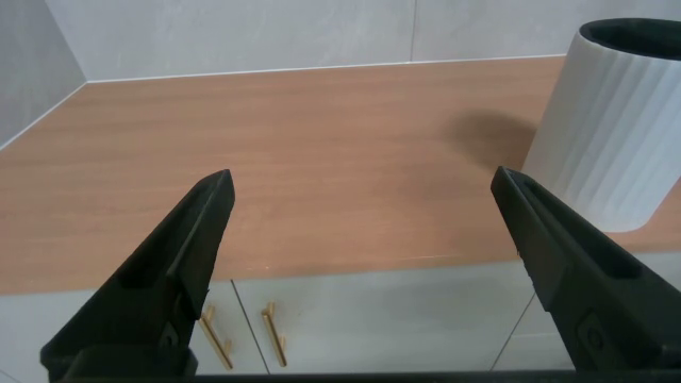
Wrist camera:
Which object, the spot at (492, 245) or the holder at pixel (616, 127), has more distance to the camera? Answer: the spot at (492, 245)
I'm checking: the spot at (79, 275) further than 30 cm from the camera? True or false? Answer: true
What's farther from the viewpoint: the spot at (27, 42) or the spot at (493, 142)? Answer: the spot at (27, 42)
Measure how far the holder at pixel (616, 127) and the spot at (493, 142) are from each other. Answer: about 23.3 cm
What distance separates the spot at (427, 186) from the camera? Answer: about 48.3 cm
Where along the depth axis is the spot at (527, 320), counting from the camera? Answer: about 52.9 cm
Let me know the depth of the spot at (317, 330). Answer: about 48.5 cm
